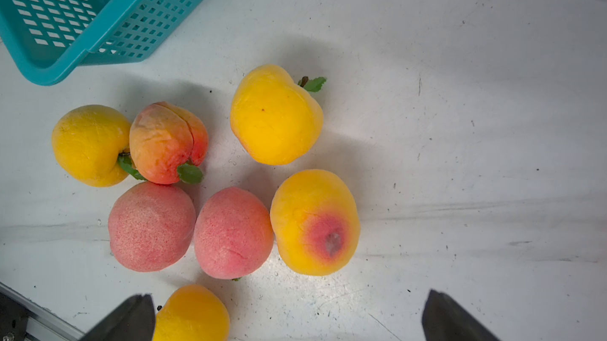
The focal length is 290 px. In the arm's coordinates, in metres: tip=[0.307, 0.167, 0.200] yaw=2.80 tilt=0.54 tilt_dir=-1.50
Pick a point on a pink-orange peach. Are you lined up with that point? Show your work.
Pink-orange peach: at (151, 222)
Spot straight below the gripper: (324, 229)
Gap right in the image: about -0.153 m
Gap up in the image: about -0.007 m, after correcting for the viewing angle (in raw pixels, the point is above the landing spot)
Image right, in the arm's axes = (cos(yaw), sin(yaw)) = (cos(2.80), sin(2.80)) = (-0.942, 0.335)
Image up, in the arm's axes = (-sin(yaw), cos(yaw)) = (-0.335, -0.942)
Move = gap right * image right + gap up * image up = -0.153 * (-0.942, 0.335) + (-0.007) * (-0.335, -0.942) = (0.146, -0.045) m
Target = tip + move = (0.307, 0.167) + (0.146, -0.045) = (0.453, 0.122) m
Length of the move = sqrt(0.146^2 + (-0.045)^2) = 0.153 m
Lined up (within 0.02 m)? 0.153 >= 0.02, so no
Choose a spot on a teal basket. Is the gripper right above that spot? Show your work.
Teal basket: at (66, 23)
Spot straight below the gripper: (324, 229)
Gap right in the image: about -0.258 m
Gap up in the image: about 0.169 m
Image right, in the arm's axes = (cos(yaw), sin(yaw)) = (cos(2.80), sin(2.80)) = (-0.942, 0.335)
Image up, in the arm's axes = (-sin(yaw), cos(yaw)) = (-0.335, -0.942)
Move = gap right * image right + gap up * image up = -0.258 * (-0.942, 0.335) + 0.169 * (-0.335, -0.942) = (0.186, -0.246) m
Target = tip + move = (0.307, 0.167) + (0.186, -0.246) = (0.493, -0.079) m
Length of the move = sqrt(0.186^2 + (-0.246)^2) = 0.308 m
Lined up (within 0.02 m)? 0.308 >= 0.02, so no
